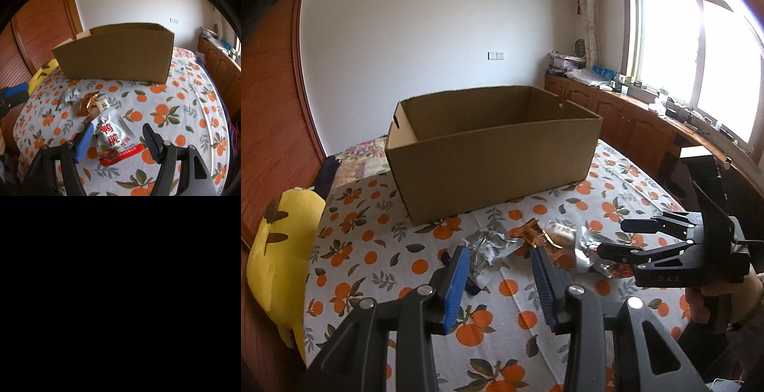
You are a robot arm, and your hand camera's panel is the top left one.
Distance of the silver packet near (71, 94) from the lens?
roughly 0.20 metres
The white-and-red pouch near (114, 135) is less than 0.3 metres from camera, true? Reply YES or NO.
YES
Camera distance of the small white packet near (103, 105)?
roughly 0.17 metres
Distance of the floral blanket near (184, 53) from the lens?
roughly 0.81 metres
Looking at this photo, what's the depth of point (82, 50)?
roughly 0.18 metres
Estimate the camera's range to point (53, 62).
roughly 0.51 metres
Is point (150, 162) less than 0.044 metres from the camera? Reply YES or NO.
NO
